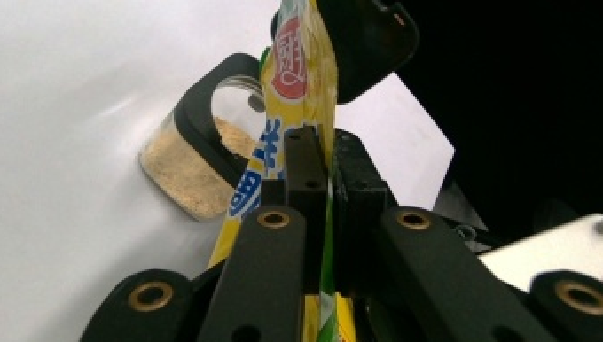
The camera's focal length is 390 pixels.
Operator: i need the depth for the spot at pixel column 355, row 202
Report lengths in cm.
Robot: approx. 8.3 cm
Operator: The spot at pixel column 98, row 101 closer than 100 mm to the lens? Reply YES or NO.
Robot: NO
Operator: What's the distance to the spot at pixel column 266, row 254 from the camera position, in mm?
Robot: approx. 65 mm
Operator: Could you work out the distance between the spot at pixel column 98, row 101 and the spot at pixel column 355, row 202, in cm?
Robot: approx. 23.1 cm
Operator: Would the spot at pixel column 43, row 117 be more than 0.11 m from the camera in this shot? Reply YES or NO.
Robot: YES
